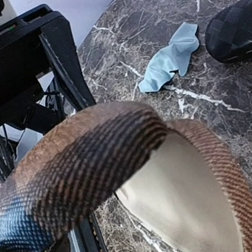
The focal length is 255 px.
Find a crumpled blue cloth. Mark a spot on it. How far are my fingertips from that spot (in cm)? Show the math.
Where the fingertips would meet: at (149, 247), depth ≈ 9.4 cm
Crumpled blue cloth: at (170, 58), depth ≈ 31.3 cm
Ahead = object depth − fingertip depth = 31.3 − 9.4 = 21.9 cm
Right of the fingertips ≈ 2.8 cm
Down from the fingertips ≈ -12.7 cm
Straight-line distance = √(ahead² + right² + down²) = √(21.9² + 2.8² + (-12.7)²) = 25.5 cm
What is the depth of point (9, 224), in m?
0.055
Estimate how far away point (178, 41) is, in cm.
32.7
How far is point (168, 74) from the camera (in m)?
0.333
